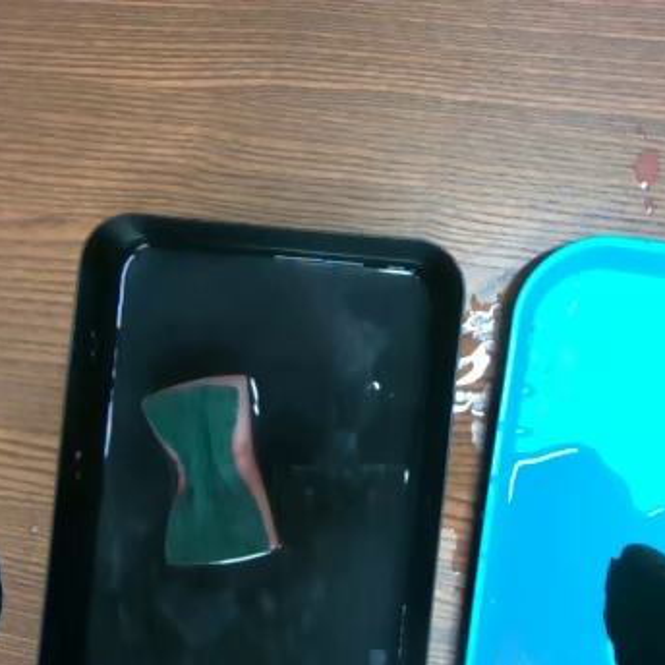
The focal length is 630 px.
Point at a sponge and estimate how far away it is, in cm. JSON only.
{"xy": [221, 524], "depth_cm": 30.7}
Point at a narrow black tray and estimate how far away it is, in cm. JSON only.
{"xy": [308, 310], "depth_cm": 33.8}
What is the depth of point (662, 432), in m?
0.324
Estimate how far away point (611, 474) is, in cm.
32.5
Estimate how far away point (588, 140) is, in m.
0.335
